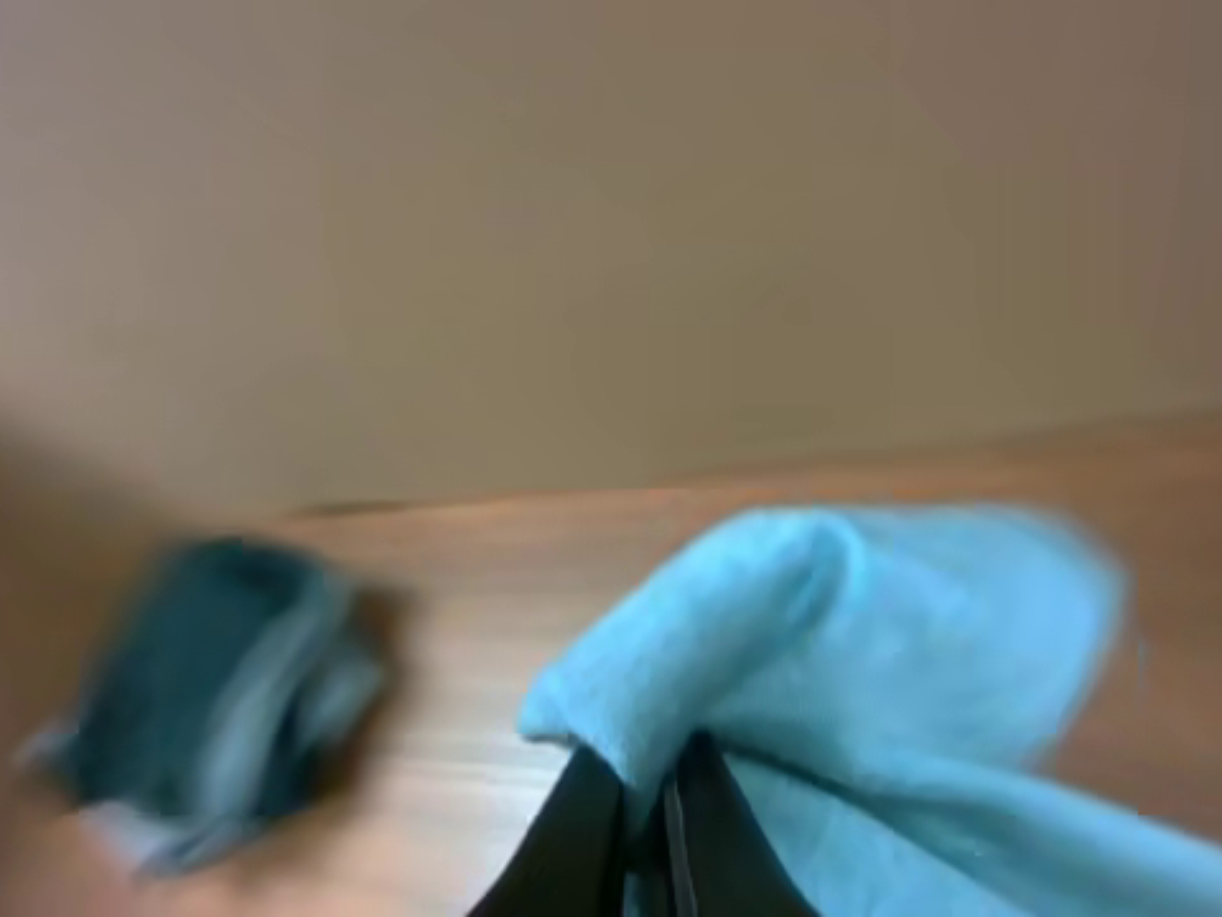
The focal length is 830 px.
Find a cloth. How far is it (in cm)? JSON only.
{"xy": [232, 689], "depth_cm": 63.1}
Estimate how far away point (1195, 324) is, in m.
0.401
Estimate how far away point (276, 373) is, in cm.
62.9
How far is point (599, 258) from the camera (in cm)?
44.7
